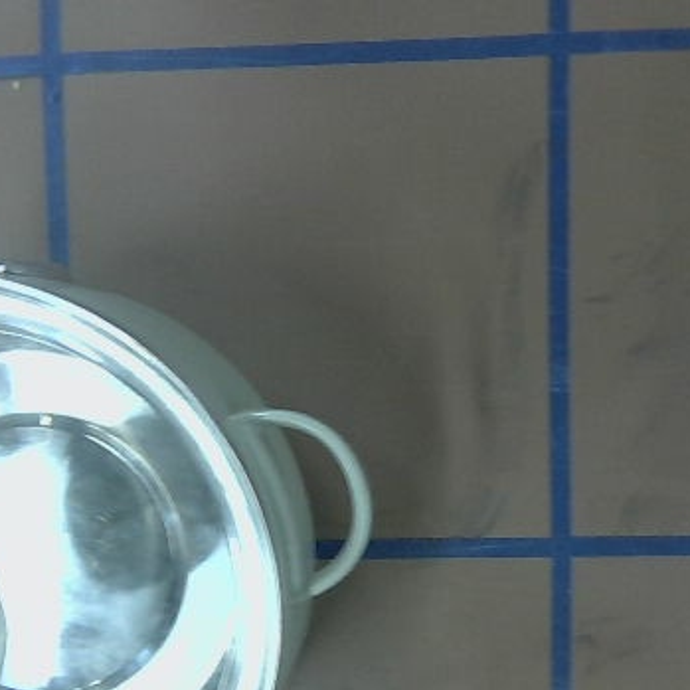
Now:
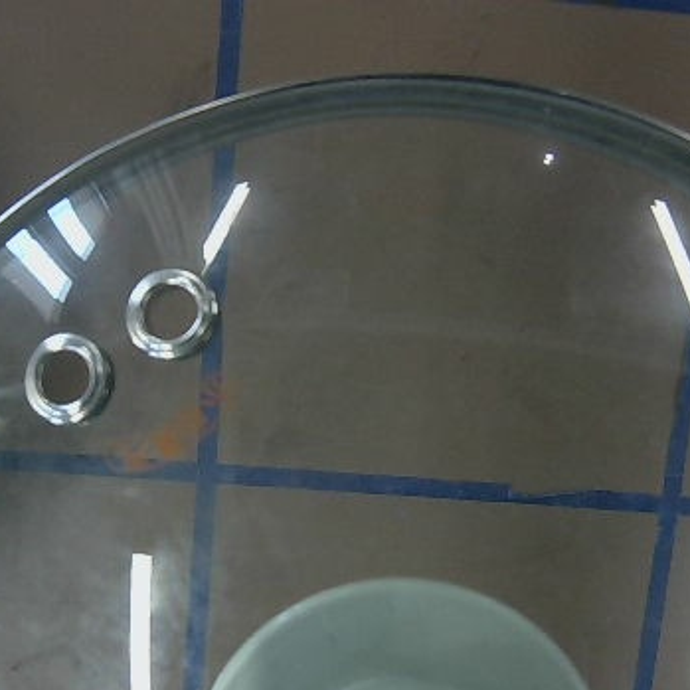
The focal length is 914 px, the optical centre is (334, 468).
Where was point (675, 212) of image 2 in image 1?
out of view
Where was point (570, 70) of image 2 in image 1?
out of view
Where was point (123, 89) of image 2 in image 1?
[459, 178]
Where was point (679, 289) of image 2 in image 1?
out of view
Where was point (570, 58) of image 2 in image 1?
out of view
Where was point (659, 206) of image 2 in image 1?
out of view
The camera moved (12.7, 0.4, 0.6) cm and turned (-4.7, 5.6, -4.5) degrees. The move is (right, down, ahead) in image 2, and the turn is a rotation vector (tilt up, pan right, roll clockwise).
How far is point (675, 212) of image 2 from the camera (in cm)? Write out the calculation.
Match in image 1: out of view, so can't triangulate
Estimated depth ≈ 18.7 cm
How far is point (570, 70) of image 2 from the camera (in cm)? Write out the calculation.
Match in image 1: out of view, so can't triangulate
Estimated depth ≈ 42.9 cm
